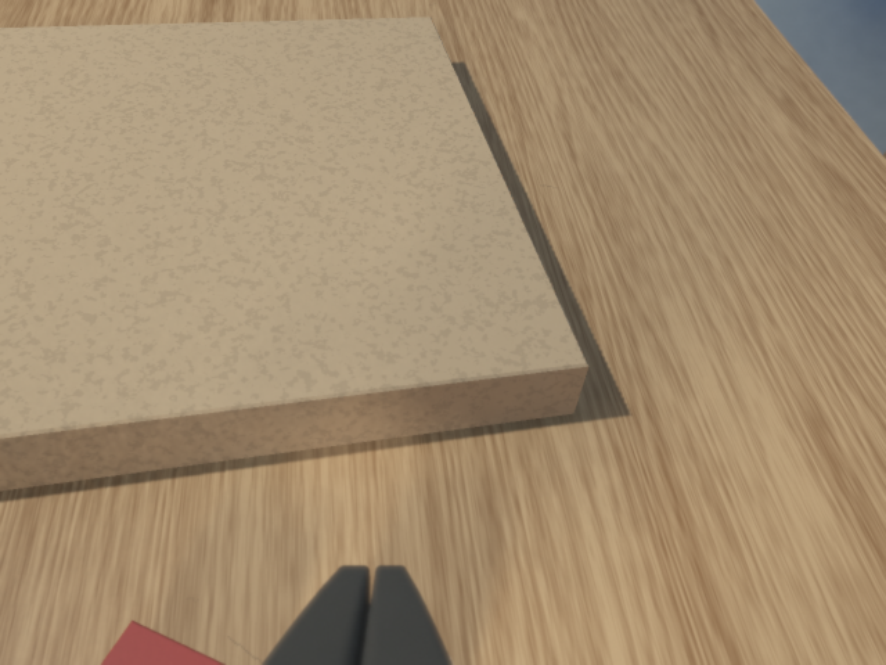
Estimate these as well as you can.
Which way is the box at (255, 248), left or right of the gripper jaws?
left
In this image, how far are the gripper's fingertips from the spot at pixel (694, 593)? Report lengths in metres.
about 0.128 metres
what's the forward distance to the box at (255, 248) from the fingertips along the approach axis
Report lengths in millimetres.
about 156 millimetres
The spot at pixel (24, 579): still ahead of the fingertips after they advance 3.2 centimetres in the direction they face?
yes
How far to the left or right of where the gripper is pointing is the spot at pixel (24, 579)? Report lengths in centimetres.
9.8 centimetres left
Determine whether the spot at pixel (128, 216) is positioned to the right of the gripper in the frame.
no
